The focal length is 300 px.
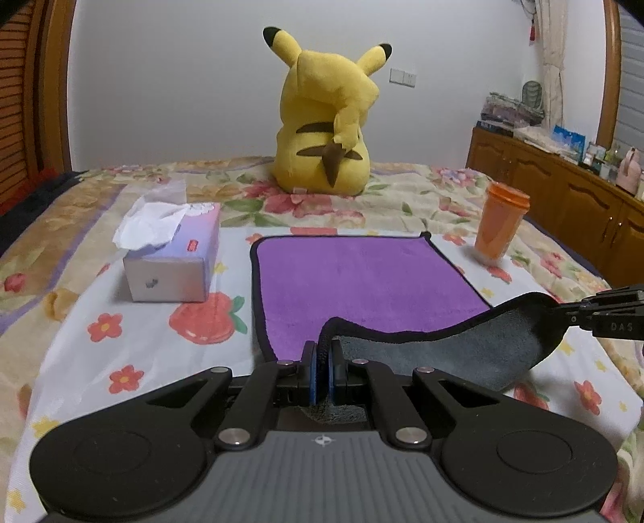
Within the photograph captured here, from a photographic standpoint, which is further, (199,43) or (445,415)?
(199,43)

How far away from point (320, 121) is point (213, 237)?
0.431 metres

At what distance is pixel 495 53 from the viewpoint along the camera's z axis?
4.449 feet

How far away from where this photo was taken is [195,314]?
11.23 inches

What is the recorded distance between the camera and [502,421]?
5.9 centimetres

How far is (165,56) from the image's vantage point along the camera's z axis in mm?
1069

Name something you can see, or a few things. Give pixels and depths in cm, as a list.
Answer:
- orange lidded cup [501,221]: 42.2 cm
- purple towel [354,282]: 36.4 cm
- wooden cabinet [564,193]: 109.5 cm
- yellow plush toy [326,121]: 60.9 cm
- tissue box [173,258]: 26.9 cm

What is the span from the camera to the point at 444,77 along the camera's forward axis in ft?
4.765

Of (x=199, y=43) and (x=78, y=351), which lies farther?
(x=199, y=43)

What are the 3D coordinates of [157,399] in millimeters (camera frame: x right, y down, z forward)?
(-49, 35, 72)

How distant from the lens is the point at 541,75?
1.275m

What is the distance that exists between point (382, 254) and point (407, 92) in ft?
5.147

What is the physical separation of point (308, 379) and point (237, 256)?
0.319 m

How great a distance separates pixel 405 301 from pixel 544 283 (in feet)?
1.204

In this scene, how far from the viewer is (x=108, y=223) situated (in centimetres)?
44.2

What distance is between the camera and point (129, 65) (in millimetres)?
1022

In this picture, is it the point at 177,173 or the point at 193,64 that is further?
the point at 193,64

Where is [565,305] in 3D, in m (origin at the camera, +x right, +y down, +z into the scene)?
(0.216, 0.024, 0.206)
